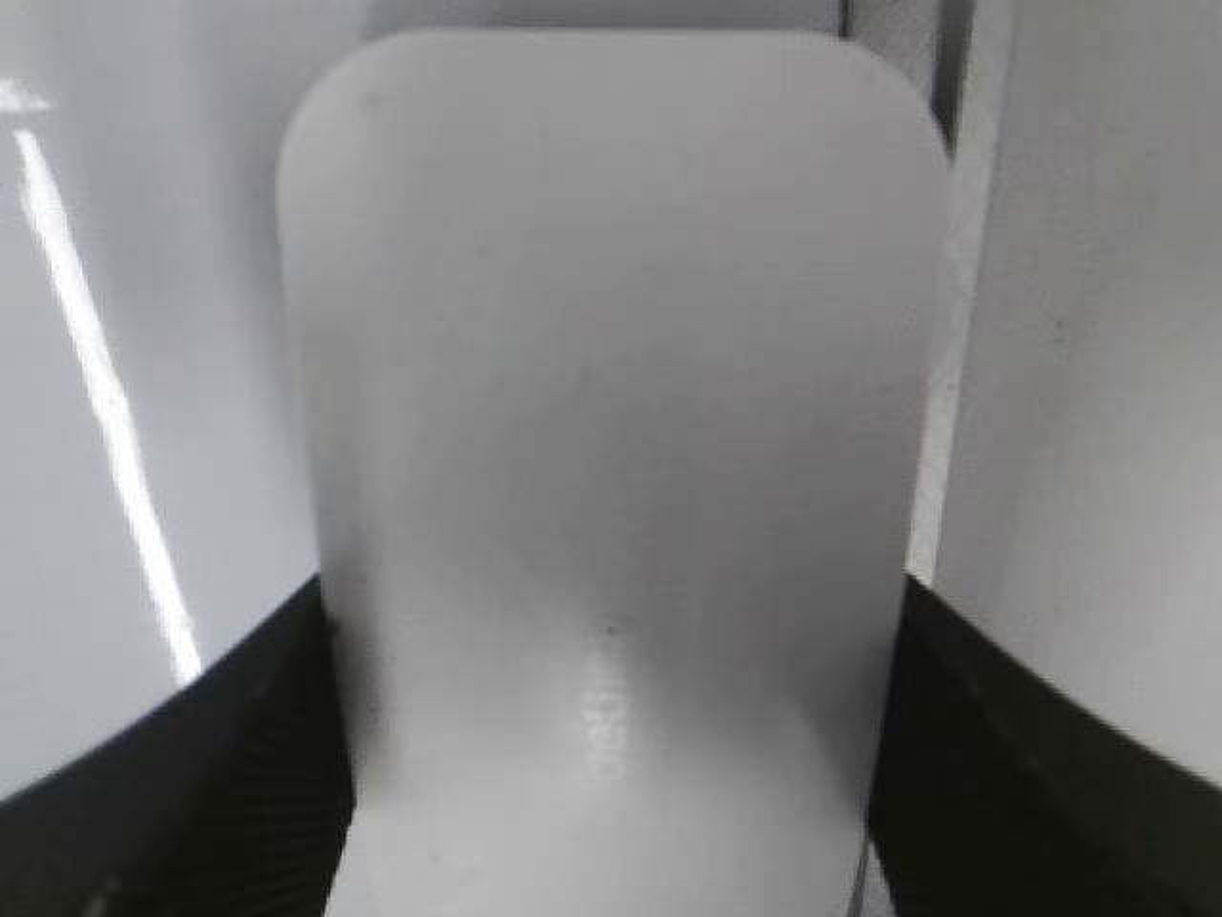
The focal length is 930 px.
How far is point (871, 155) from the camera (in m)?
0.084
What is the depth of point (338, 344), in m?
0.091
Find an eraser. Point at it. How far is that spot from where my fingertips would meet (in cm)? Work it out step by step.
Where the fingertips would meet: pixel (606, 620), depth ~ 12.1 cm
Eraser: pixel (611, 440), depth ~ 9.2 cm
Forward = object depth - fingertip depth = 9.2 - 12.1 = -2.9 cm
Right of the fingertips ~ 0.1 cm
Down from the fingertips ~ -2.4 cm
Total distance = sqrt(forward**2 + right**2 + down**2) = sqrt((-2.9)**2 + 0.1**2 + (-2.4)**2) = 3.8 cm
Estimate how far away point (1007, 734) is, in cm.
7.9
